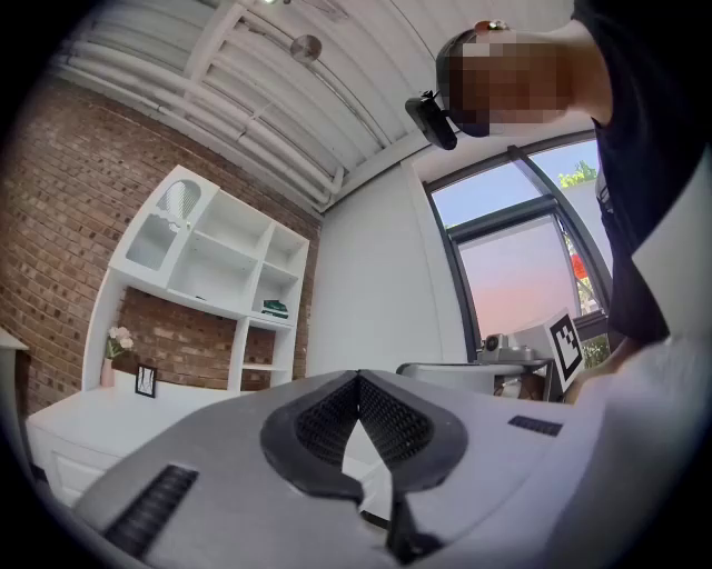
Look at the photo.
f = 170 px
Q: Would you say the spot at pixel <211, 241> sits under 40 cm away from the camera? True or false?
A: False
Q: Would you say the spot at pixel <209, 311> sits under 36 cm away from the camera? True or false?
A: False
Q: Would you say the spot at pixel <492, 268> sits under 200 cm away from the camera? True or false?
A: True
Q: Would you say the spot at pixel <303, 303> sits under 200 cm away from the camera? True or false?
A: True
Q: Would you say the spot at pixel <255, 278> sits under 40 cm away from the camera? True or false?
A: False
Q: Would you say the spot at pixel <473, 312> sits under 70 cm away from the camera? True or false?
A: False
